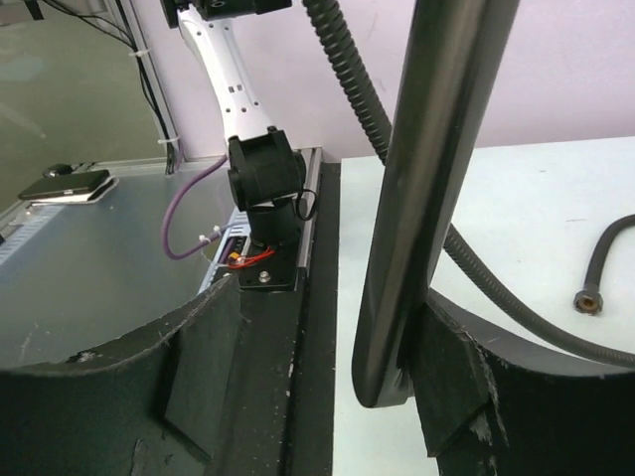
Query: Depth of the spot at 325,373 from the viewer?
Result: From the viewpoint of this photo, the spot at 325,373 is 36.5 centimeters away.
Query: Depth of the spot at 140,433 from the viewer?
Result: From the viewpoint of this photo, the spot at 140,433 is 7.1 centimeters away.
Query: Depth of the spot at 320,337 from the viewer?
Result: From the viewpoint of this photo, the spot at 320,337 is 40.0 centimeters away.
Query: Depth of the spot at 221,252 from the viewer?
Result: From the viewpoint of this photo, the spot at 221,252 is 53.4 centimeters away.
